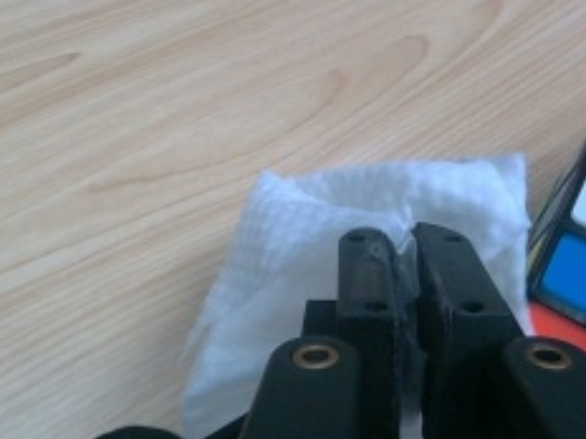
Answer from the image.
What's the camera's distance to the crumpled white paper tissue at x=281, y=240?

97 millimeters

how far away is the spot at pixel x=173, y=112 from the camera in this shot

192 millimeters

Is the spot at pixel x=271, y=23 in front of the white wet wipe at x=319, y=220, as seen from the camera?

No

